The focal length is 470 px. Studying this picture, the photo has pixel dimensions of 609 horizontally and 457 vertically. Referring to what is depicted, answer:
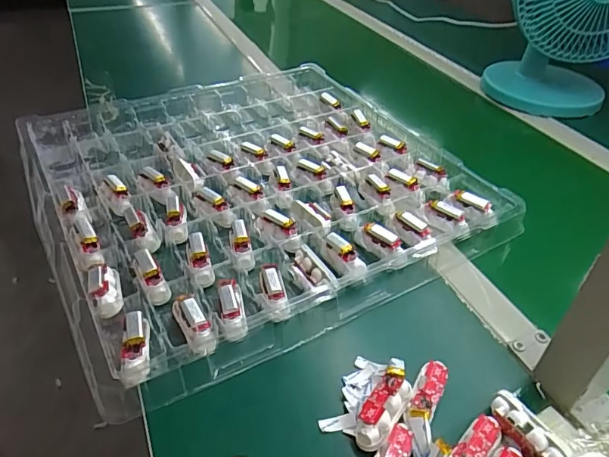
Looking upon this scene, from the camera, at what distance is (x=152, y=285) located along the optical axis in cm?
42.4

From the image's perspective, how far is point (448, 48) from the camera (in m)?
1.126

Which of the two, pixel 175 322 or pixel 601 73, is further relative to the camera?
pixel 601 73

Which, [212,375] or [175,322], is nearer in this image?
[212,375]

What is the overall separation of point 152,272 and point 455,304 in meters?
0.282

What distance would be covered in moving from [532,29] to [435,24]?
1.208ft

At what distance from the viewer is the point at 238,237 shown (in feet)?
1.545

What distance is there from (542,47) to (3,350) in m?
1.454

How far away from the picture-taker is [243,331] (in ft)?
1.294

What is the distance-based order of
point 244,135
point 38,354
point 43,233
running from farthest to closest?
1. point 38,354
2. point 244,135
3. point 43,233

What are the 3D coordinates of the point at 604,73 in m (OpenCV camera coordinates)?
(0.475, -0.246, 0.745)

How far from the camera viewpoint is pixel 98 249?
0.458 metres

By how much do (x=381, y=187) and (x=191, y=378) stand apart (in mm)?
301

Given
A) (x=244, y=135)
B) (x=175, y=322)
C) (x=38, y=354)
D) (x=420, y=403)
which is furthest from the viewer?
(x=38, y=354)

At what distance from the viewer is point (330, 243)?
1.537 ft

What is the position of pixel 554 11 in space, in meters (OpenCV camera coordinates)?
(0.369, -0.319, 0.692)

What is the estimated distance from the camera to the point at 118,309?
1.338ft

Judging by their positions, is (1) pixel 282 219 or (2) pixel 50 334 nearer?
(1) pixel 282 219

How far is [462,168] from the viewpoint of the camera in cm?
57.6

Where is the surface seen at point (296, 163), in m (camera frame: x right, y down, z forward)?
(-0.010, -0.080, 0.584)

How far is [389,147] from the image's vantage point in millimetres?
635

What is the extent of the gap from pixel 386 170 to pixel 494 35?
70.8cm

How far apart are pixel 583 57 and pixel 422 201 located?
41.1cm
